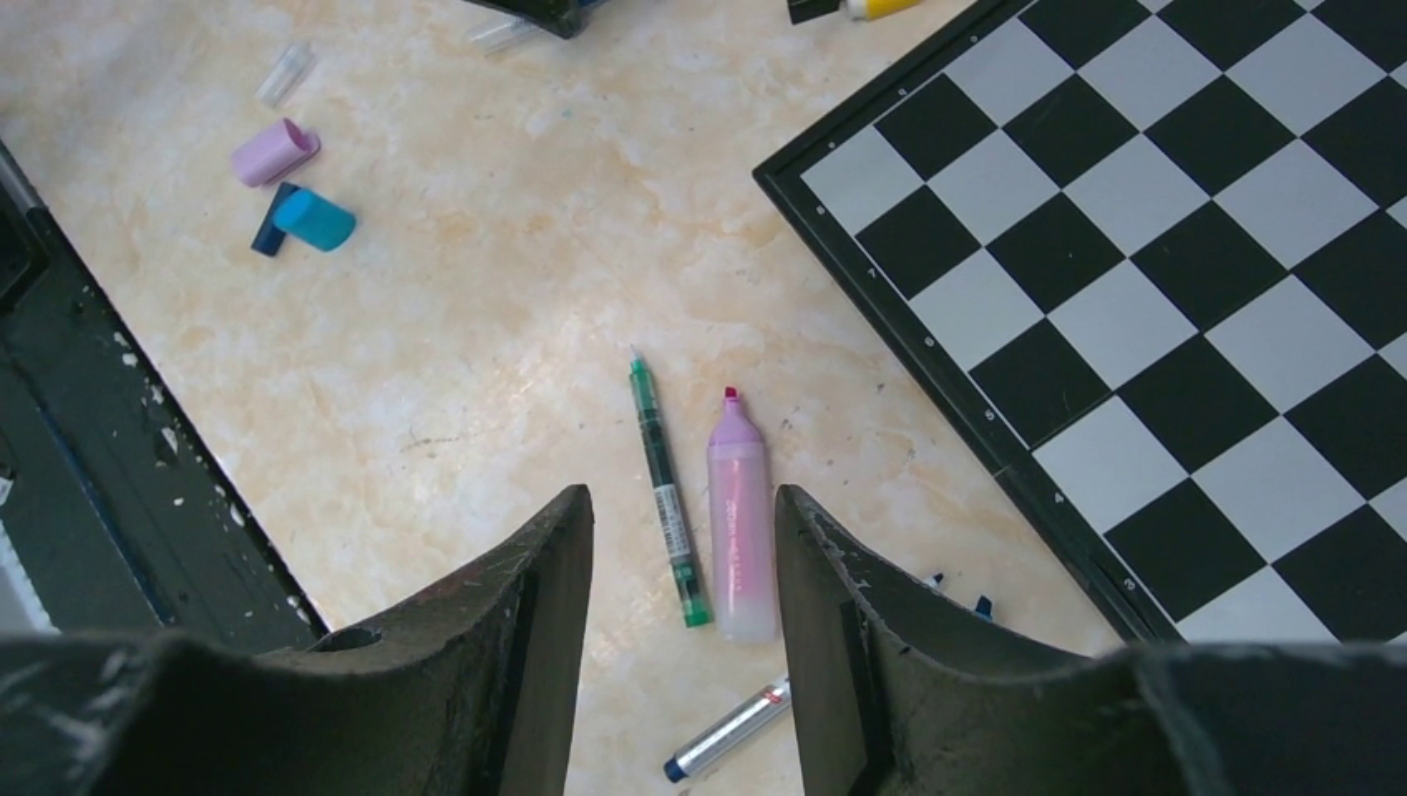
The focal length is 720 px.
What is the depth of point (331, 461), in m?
0.358
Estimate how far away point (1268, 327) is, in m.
0.245
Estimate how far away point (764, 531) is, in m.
0.286
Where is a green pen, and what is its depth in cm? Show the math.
Location: (647, 410)
Edge pixels: (632, 359), (699, 624)
Size in pixels = √((699 − 632)² + (624 − 359)²) = 273 px
Actual size ≈ 11.7 cm
Depth = focal length × actual size ÷ size in pixels = 720 × 11.7 ÷ 273 = 30.9 cm
